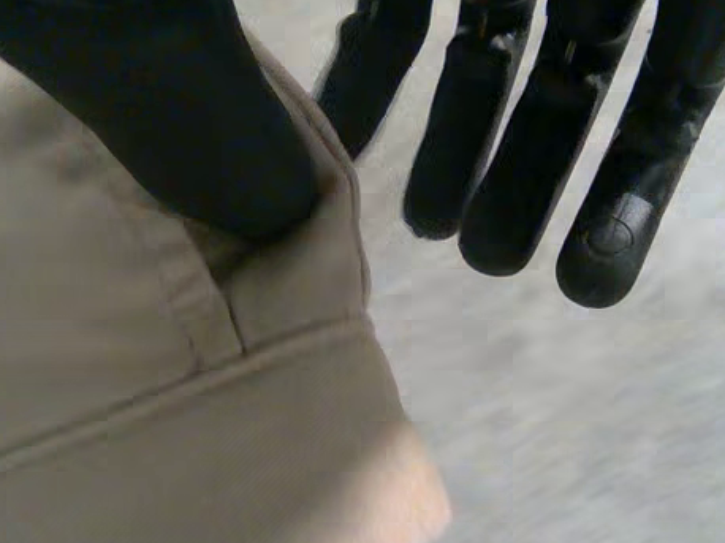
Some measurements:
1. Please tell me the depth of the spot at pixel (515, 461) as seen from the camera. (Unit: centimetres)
Around 50.8 cm.
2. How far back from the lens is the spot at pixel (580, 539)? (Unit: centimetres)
The spot at pixel (580, 539) sits about 48.3 cm away.
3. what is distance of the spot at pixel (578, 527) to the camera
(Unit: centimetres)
About 48.5 cm.
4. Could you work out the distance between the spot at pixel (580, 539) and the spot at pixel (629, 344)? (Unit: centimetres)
It's about 16.5 cm.
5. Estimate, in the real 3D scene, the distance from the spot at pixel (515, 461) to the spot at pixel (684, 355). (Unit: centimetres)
It's about 16.8 cm.
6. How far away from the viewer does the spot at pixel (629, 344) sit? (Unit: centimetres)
Estimated at 51.5 cm.
